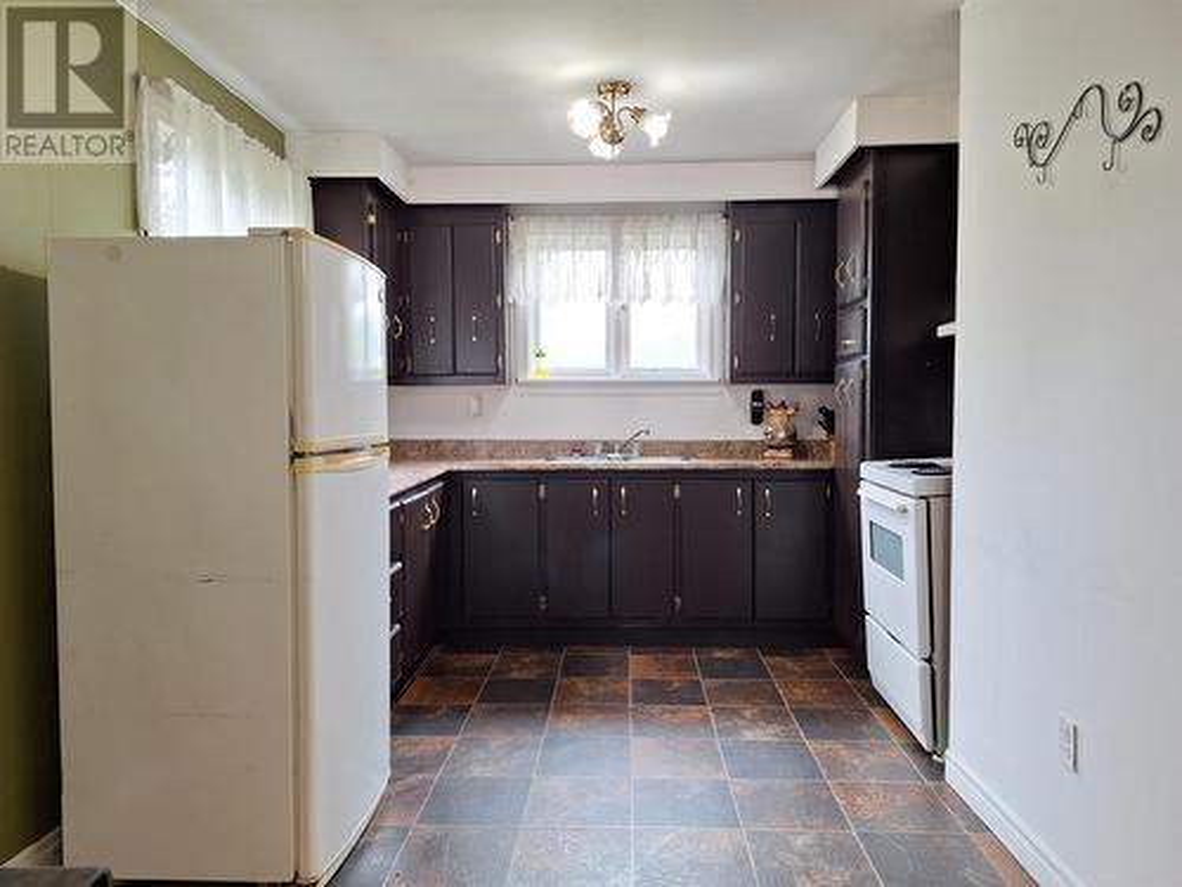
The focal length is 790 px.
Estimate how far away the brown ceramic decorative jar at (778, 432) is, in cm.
439.5
